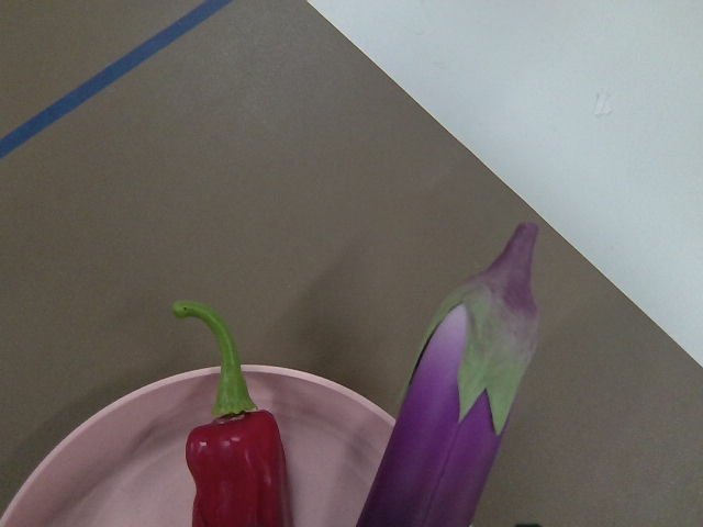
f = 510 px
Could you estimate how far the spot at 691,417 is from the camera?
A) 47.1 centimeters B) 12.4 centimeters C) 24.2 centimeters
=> C
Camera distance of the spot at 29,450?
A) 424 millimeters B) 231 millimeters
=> B
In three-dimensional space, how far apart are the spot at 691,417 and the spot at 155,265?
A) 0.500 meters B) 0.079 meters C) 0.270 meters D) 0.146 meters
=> C
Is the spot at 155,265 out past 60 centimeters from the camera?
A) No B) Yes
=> A
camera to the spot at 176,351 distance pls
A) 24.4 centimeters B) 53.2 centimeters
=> A
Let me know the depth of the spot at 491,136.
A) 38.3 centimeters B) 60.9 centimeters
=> A
